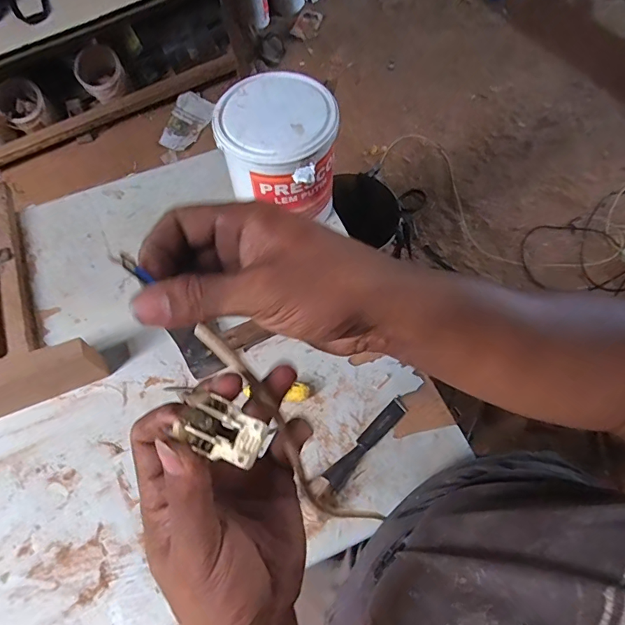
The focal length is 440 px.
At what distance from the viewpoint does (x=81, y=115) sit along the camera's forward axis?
5.940 feet

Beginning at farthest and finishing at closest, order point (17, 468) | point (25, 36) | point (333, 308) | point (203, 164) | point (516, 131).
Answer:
point (516, 131) → point (25, 36) → point (203, 164) → point (17, 468) → point (333, 308)

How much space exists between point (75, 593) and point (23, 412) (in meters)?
0.259

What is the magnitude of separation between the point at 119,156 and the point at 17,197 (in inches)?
16.97

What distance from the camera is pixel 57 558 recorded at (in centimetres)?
56.5

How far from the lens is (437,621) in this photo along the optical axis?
28.3 centimetres

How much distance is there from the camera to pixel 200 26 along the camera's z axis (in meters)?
1.742

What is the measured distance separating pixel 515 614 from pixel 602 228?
162.9 cm

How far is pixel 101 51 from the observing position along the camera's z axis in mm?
1673

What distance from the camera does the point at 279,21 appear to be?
2097 millimetres

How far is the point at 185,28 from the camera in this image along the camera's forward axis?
1746 mm

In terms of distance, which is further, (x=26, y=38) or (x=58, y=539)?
(x=26, y=38)

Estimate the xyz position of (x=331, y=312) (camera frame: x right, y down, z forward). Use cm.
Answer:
(0.9, 0.0, 21.5)

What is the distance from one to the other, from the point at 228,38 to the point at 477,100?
1.057 meters

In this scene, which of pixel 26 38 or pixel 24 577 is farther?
pixel 26 38

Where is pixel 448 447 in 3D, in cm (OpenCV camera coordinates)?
(19.1, 19.0, 61.6)

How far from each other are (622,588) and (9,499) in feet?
2.258

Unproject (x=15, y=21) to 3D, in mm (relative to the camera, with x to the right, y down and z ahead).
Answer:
(-975, -954, 1440)

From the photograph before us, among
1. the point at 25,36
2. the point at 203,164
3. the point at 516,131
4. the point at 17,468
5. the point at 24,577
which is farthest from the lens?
the point at 516,131

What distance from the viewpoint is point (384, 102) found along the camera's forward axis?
198.4 centimetres

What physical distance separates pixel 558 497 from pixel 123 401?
22.31 inches

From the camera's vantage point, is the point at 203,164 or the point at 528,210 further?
the point at 528,210

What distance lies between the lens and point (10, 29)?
1446 mm
